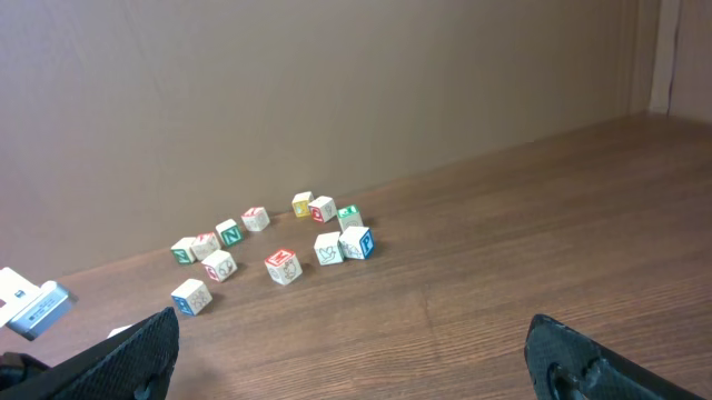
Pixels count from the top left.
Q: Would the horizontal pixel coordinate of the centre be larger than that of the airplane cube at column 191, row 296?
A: yes
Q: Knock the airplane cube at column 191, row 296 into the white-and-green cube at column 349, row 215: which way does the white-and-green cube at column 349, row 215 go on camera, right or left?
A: right
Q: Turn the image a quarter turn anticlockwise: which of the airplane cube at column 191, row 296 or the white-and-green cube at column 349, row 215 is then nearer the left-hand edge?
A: the white-and-green cube
